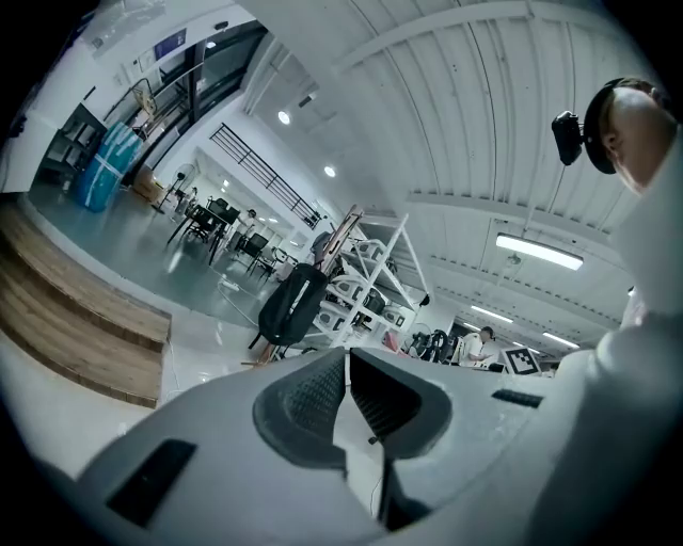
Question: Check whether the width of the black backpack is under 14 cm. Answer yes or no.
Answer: No.

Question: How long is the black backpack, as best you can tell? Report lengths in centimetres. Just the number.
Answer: 57.3

